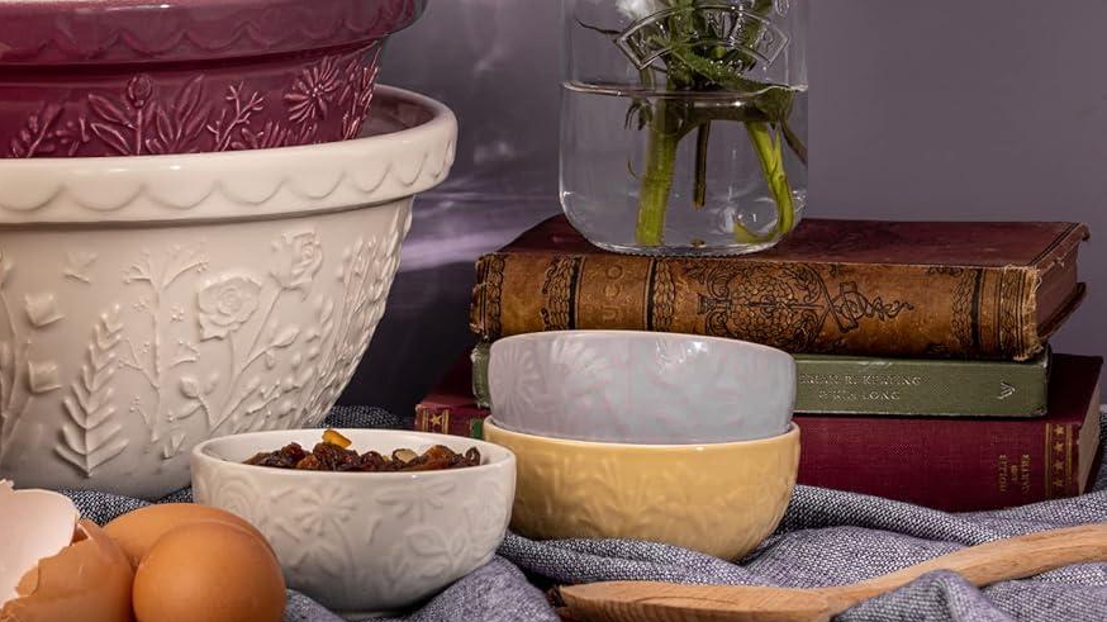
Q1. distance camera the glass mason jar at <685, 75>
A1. about 120.8 cm

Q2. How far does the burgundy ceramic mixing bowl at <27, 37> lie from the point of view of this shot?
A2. about 108.7 cm

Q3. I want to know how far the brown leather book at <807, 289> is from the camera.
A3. about 116.3 cm

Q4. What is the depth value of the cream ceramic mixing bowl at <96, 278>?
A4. about 110.1 cm

